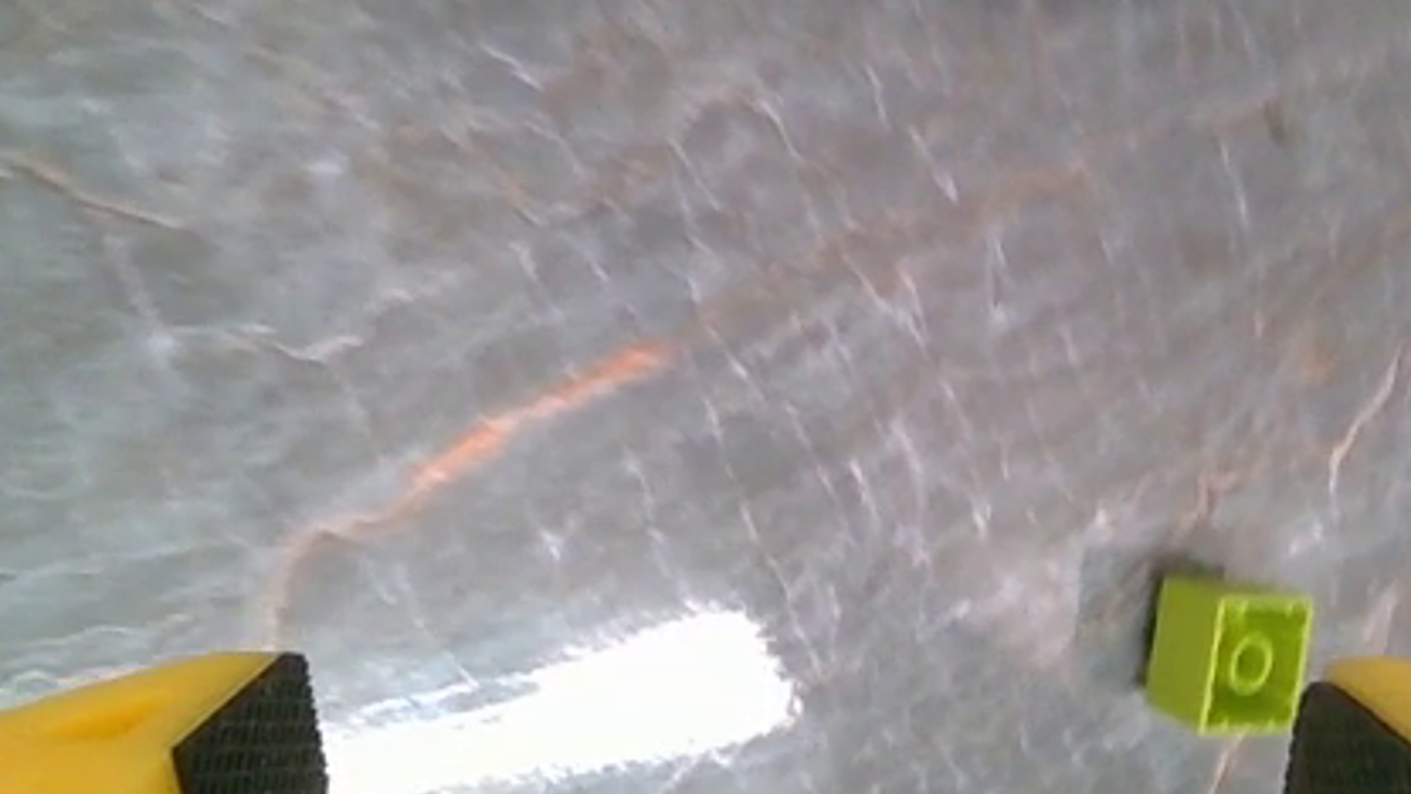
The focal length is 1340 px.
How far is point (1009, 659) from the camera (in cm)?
30.8
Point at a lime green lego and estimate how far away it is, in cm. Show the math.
Location: (1229, 653)
Endpoints: (1218, 733), (1239, 588)
Size in pixels = √((1239 - 1218)² + (733 - 588)²) = 147 px
Physical size ≈ 3.5 cm
Depth = focal length · physical size / size in pixels = 1340 · 3.5 / 147 = 31.9 cm
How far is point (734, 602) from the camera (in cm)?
27.3
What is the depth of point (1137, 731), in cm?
32.8
